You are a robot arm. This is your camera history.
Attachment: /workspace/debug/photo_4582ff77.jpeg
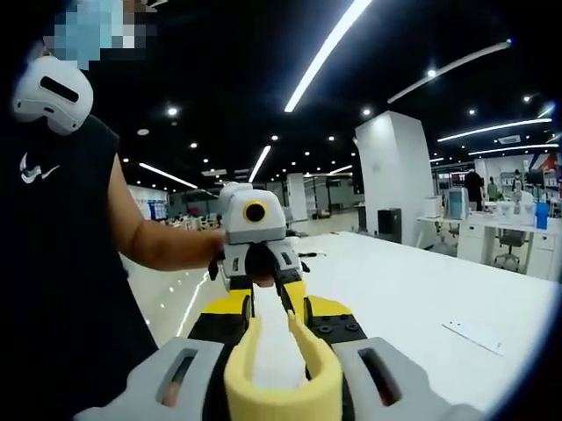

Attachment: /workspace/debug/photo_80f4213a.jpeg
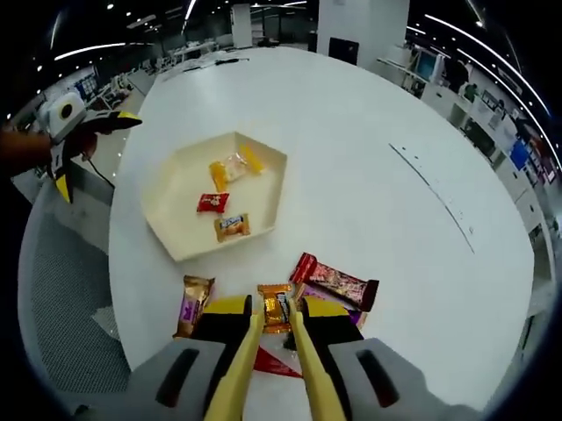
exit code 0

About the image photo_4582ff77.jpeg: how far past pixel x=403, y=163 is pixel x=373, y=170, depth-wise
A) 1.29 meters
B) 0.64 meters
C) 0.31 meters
B
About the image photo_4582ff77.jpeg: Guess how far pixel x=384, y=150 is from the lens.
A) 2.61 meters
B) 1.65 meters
A
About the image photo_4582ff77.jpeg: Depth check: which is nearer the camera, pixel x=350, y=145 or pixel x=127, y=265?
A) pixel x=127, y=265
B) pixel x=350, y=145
A
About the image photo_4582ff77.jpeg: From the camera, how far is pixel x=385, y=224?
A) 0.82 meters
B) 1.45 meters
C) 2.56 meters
C
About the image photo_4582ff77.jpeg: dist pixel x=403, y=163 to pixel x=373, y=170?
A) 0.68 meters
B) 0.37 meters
A
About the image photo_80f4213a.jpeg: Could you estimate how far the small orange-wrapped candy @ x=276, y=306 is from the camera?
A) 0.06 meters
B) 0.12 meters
B
